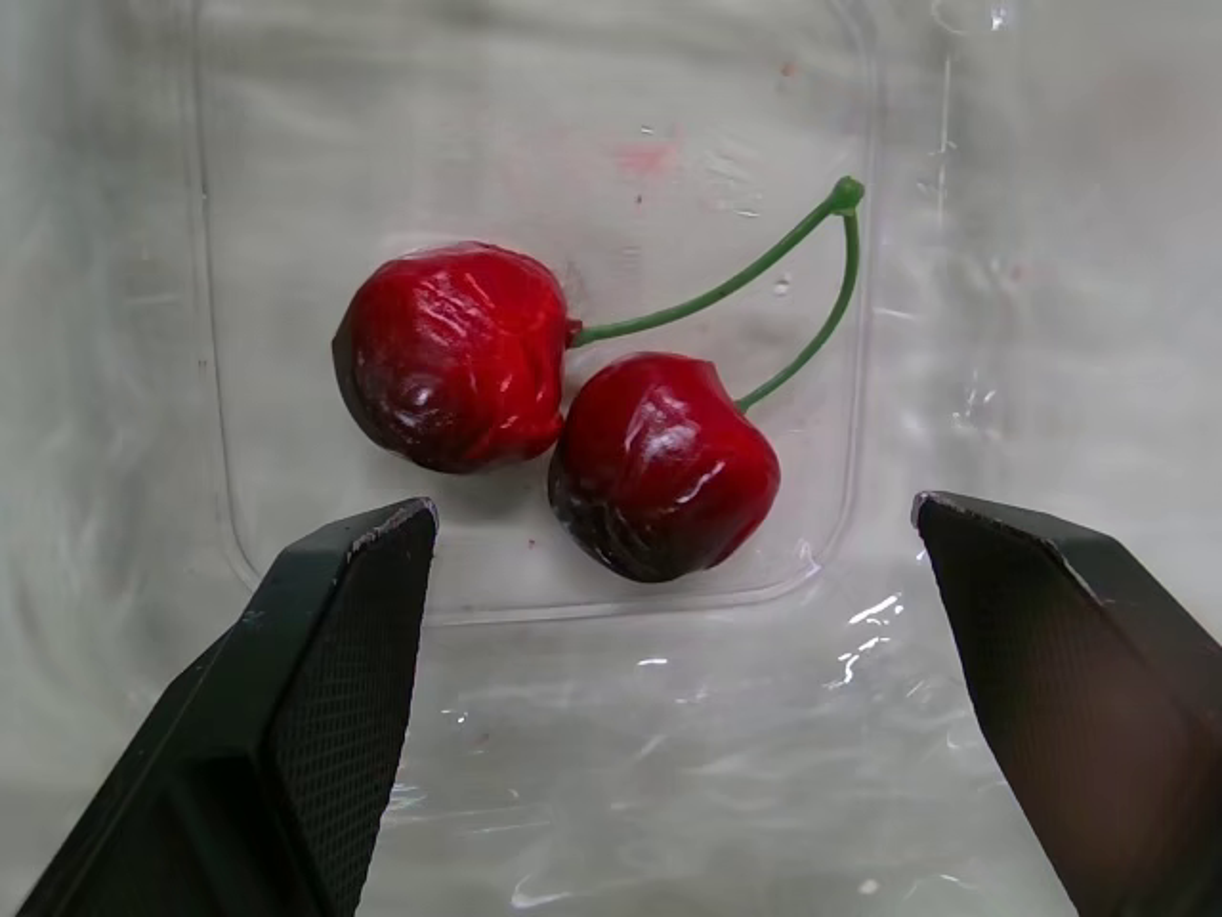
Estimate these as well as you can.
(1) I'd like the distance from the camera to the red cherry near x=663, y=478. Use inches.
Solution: 4.1 inches
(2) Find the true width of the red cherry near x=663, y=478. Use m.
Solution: 0.031 meters
